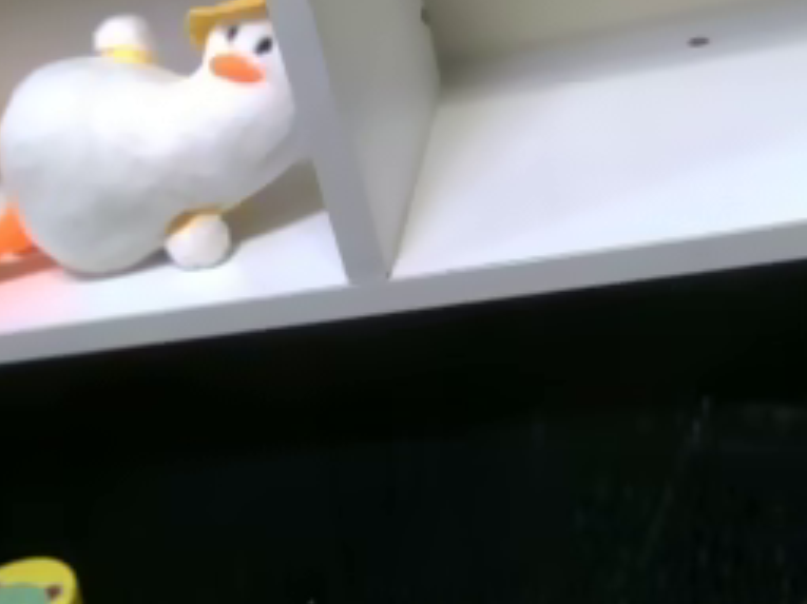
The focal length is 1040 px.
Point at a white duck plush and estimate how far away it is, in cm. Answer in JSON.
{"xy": [137, 150], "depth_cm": 34.4}
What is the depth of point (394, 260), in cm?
32.7
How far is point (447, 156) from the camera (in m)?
0.392
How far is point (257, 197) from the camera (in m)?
0.399
